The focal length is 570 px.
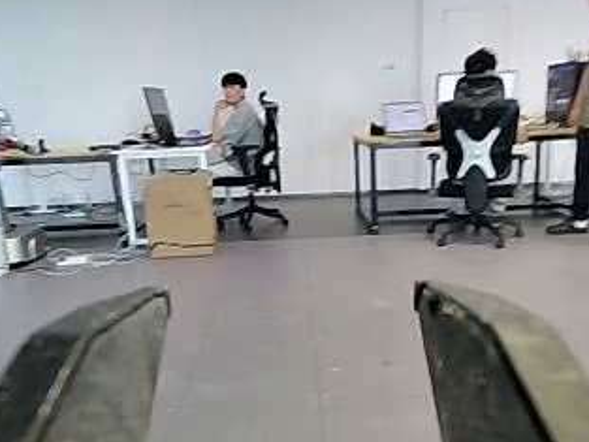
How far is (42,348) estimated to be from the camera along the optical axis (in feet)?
0.237

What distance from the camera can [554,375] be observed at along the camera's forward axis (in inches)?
2.55

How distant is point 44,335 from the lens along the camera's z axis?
7.5 cm

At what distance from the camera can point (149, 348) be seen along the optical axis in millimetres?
91

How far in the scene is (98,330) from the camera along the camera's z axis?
7.6cm

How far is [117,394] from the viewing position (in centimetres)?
7.8

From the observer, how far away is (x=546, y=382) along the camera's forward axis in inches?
2.50

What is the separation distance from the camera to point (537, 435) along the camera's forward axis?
0.192 ft
